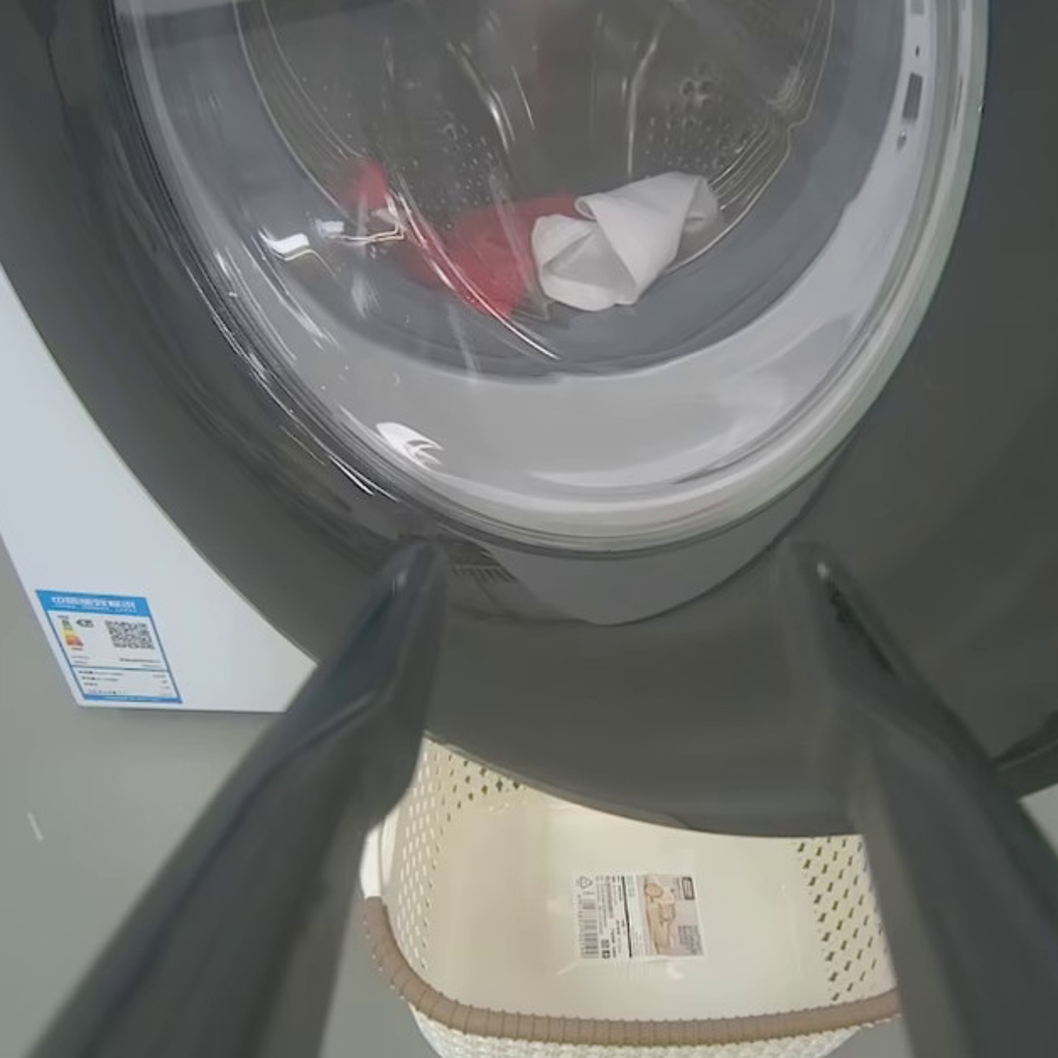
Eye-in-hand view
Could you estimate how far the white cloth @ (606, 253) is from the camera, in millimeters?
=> 490 mm.
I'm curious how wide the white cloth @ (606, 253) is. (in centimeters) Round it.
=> Approximately 6 cm.
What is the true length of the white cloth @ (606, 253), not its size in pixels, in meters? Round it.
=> Approximately 0.11 m.
